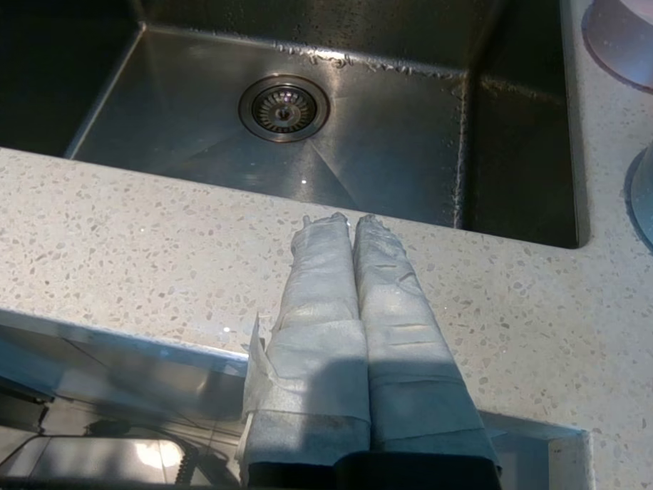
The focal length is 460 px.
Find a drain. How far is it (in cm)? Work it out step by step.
Position in the image: (284, 102)
Edge pixels: (239, 115), (327, 101)
Span in the image = sqrt((327 - 239)^2 + (115 - 101)^2) = 89 px
Actual span: about 11.7 cm
Distance from the camera = focal length * actual span / span in the image = 460 * 11.7 / 89 = 60.5 cm
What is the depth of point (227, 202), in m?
0.267
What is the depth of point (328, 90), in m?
0.612
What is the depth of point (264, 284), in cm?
24.5
